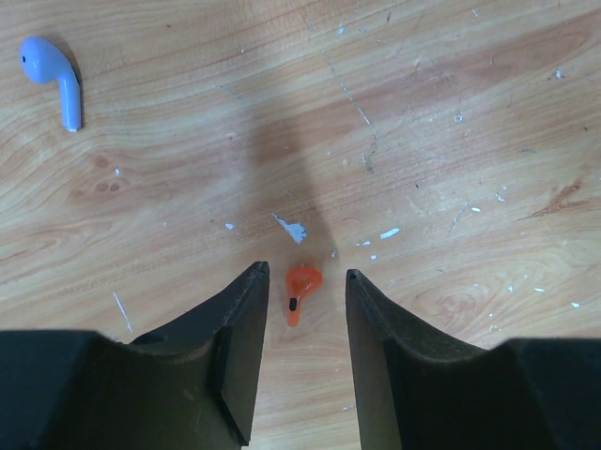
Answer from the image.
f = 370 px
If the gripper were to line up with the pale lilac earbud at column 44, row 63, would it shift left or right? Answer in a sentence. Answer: To center on the pale lilac earbud at column 44, row 63, the arm must translate left.
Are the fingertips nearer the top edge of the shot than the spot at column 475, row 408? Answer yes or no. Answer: Yes.
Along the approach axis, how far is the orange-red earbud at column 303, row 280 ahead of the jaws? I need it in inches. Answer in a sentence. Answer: Moving straight along its axis, the tool tip reaches the level of the orange-red earbud at column 303, row 280 after 0.3 inches.
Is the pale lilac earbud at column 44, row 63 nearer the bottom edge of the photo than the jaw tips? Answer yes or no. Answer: No.
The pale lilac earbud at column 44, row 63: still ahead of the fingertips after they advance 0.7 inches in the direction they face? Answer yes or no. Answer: yes
